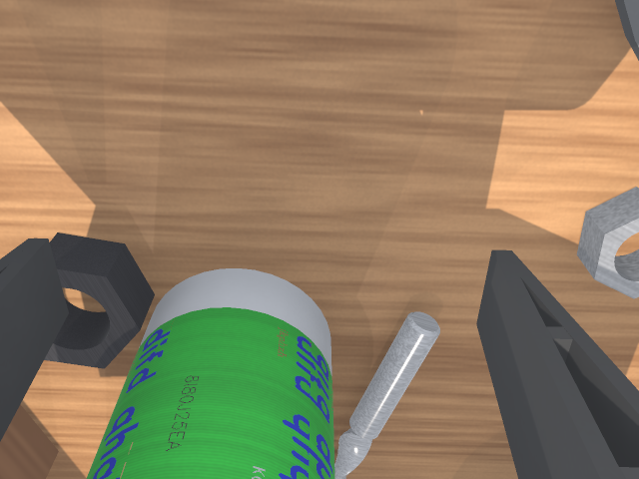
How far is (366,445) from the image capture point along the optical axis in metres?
0.157

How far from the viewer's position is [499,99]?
115 mm

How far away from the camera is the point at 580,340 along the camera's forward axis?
0.081m

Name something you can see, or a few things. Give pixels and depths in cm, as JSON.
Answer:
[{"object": "nut", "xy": [107, 284], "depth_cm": 12.1}]

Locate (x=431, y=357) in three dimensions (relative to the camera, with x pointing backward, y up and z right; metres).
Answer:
(-0.149, -0.030, 0.029)

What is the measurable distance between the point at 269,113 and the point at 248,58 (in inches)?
0.44

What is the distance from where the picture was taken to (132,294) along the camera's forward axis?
12.8 cm

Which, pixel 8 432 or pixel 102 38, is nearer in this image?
pixel 102 38

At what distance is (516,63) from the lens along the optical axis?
11.2cm

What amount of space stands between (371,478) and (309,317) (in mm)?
69

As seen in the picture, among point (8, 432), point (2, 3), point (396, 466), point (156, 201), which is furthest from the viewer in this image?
point (396, 466)

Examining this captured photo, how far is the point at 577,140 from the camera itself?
11.9 centimetres

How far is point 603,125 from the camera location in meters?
0.118

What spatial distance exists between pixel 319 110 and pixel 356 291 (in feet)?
0.148

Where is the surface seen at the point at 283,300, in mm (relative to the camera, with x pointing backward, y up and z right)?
(-130, -14, -8)

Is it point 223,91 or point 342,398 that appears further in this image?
point 342,398

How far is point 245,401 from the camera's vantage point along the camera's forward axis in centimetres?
10.1
